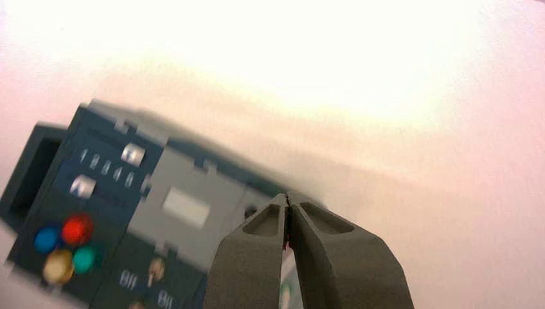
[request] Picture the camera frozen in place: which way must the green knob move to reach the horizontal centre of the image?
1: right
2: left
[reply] 1
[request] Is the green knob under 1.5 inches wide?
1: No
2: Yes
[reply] 2
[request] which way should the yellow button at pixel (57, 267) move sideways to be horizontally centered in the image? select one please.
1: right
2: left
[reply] 1
